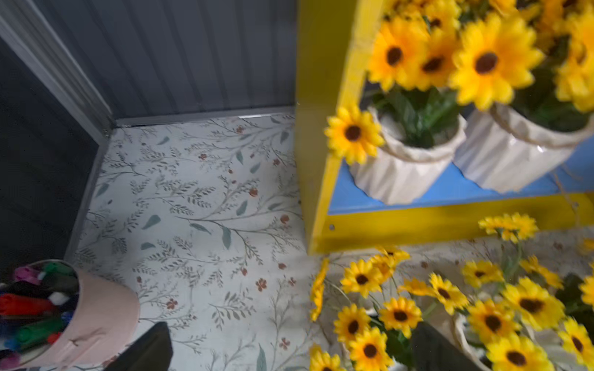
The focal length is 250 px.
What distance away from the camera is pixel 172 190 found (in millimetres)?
432

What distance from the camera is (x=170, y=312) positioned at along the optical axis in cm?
33.4

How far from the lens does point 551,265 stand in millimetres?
394

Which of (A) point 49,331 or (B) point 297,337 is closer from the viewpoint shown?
(A) point 49,331

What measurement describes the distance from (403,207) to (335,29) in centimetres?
19.5

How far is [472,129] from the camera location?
27.3cm

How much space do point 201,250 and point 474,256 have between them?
0.431 m

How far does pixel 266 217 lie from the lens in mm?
413

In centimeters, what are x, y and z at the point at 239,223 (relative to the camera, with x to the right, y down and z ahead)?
(-9.6, 6.0, 40.5)

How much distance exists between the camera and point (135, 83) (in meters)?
0.489

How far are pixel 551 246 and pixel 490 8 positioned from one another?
0.403m

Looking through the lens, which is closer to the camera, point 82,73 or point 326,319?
point 326,319

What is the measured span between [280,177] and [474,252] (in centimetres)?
33.8

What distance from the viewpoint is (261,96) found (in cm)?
55.6

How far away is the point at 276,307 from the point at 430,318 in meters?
0.204

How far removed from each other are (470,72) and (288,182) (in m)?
0.342

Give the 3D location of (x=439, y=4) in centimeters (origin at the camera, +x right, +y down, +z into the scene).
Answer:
(10.5, -12.5, 19.0)

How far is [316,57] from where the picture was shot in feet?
0.676

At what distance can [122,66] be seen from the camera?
45.9 cm

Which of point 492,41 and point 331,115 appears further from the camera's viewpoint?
point 331,115

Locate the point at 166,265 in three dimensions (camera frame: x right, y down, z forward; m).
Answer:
(-0.199, 0.115, 0.366)

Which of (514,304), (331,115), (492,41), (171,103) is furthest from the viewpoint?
(171,103)

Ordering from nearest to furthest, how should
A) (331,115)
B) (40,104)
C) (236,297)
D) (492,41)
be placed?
(492,41) < (331,115) < (236,297) < (40,104)
